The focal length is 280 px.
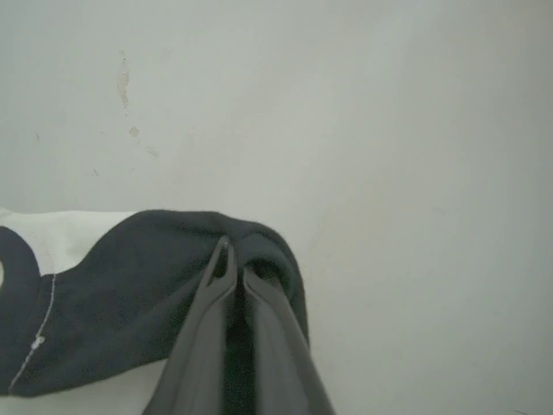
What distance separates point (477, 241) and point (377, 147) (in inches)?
7.79

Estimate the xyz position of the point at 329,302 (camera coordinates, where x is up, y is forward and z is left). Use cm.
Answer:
(-15.2, 46.6, -8.2)

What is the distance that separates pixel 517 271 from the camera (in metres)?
0.442

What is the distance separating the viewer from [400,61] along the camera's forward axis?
0.385m

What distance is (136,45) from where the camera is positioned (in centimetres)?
38.7

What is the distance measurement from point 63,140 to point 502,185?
654 millimetres

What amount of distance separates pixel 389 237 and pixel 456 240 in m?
0.092

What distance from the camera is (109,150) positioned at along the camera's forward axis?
1.381 ft

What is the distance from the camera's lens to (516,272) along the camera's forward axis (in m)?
0.442

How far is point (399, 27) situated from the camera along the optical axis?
0.376 meters

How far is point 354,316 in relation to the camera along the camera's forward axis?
469 millimetres

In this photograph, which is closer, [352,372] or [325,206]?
[325,206]

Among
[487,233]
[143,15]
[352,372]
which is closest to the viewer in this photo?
[143,15]

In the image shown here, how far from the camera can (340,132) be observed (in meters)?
0.407

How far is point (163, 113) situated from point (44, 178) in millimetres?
241

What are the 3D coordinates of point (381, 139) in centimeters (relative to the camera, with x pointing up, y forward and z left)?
(9.3, 40.8, -14.1)

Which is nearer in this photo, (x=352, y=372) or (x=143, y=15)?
(x=143, y=15)

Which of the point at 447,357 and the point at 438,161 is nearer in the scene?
the point at 438,161

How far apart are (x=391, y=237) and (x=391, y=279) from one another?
6.8 cm

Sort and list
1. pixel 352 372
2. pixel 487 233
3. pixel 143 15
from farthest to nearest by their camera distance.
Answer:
pixel 352 372
pixel 487 233
pixel 143 15

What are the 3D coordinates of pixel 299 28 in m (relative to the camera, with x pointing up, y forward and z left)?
(0.237, 0.378, -0.030)

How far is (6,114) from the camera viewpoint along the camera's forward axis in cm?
41.0

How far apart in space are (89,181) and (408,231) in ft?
1.644
